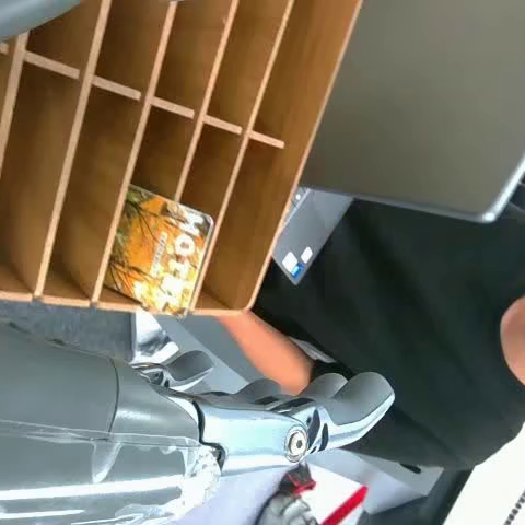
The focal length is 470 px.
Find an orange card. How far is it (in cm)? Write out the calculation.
Location: (156, 247)
Endpoints: (141, 306), (173, 201)
Size in pixels = √((173 − 141)² + (306 − 201)²) = 110 px
True size ≈ 5.5 cm
Depth = focal length × true size ÷ size in pixels = 470 × 5.5 ÷ 110 = 23.5 cm
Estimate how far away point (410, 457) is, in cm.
73.7
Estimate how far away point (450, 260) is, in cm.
74.5
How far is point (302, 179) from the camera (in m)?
0.258
